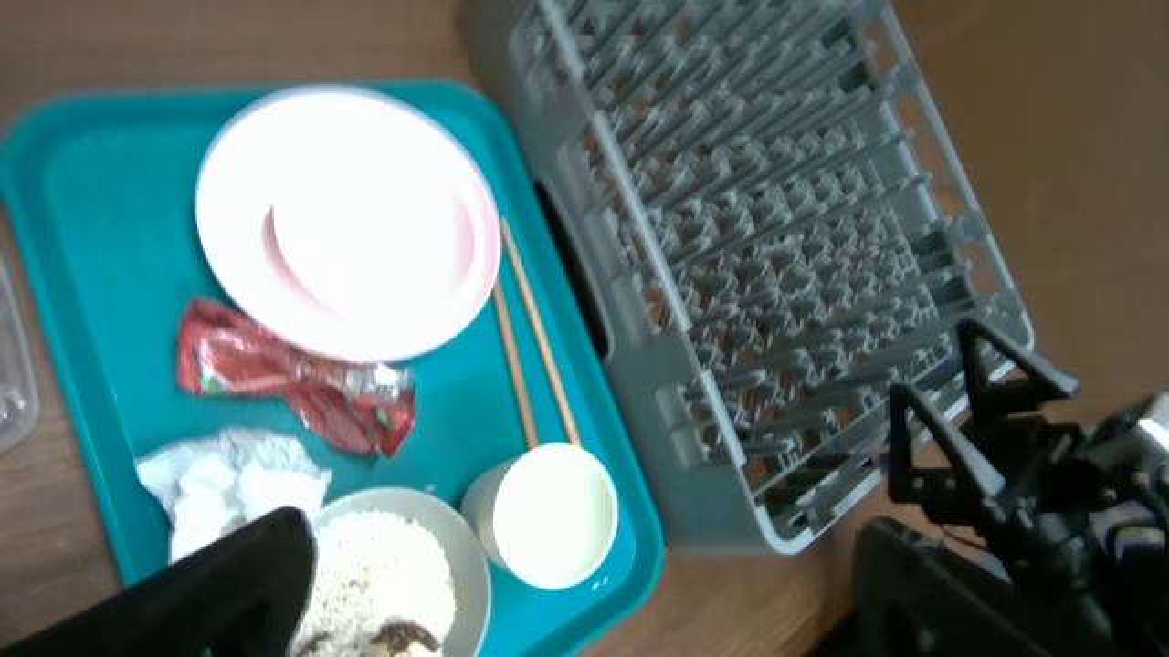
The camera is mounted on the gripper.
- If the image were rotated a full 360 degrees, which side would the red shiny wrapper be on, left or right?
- left
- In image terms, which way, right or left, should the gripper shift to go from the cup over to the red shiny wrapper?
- left
